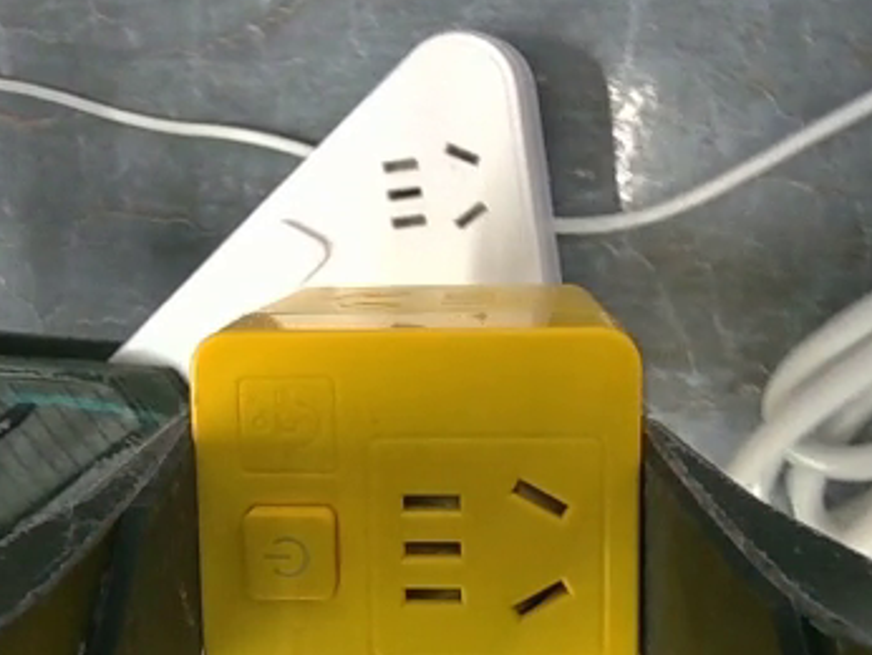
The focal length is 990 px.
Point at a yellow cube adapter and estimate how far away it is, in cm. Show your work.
Location: (422, 454)
Opposite edges: (200, 522), (638, 522)
Size in the image = 638 - 200 = 438 px
Actual size ~ 5.7 cm
Distance = focal length * actual size / size in the image = 990 * 5.7 / 438 = 12.9 cm
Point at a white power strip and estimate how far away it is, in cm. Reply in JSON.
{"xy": [427, 190], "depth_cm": 21.8}
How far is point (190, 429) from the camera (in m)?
0.14
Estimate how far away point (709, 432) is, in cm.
24.0
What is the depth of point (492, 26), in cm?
24.9
